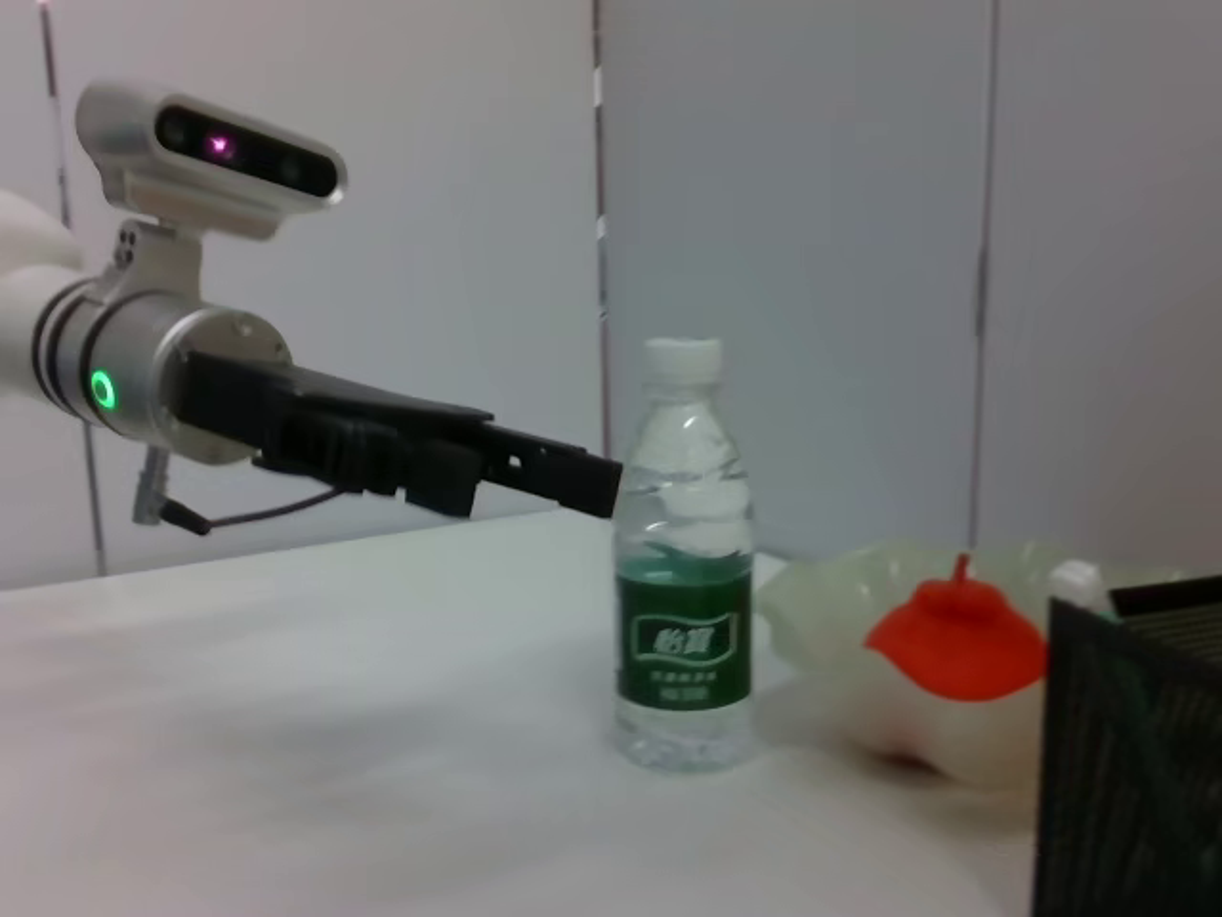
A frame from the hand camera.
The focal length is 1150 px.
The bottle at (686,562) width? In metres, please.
0.058

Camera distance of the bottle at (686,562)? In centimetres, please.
46.7

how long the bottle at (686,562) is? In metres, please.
0.178

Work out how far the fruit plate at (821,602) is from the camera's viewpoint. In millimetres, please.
576

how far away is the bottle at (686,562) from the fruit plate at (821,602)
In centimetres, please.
13.5

